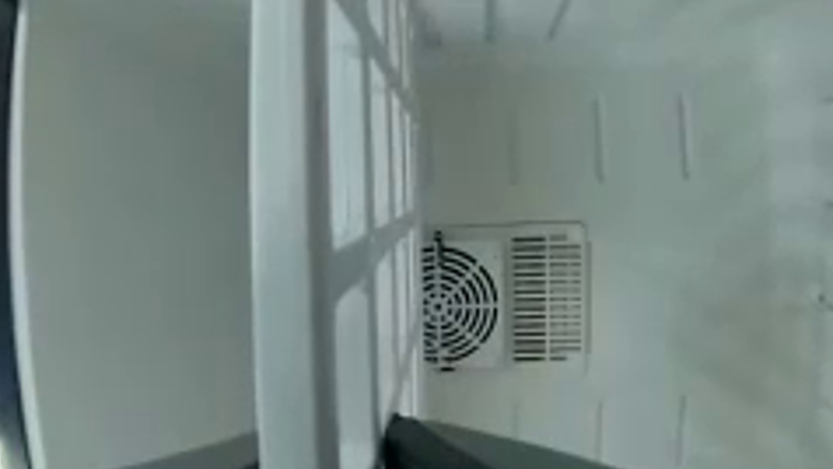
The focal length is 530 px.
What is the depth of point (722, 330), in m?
0.31
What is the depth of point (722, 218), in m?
0.31
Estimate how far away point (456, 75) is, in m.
0.35
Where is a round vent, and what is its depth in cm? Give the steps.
Location: (460, 288)
Endpoints: (462, 250), (462, 358)
Size in pixels = 358 - 250 = 108 px
Actual size ~ 7.6 cm
Depth = focal length * actual size / size in pixels = 530 * 7.6 / 108 = 37.3 cm
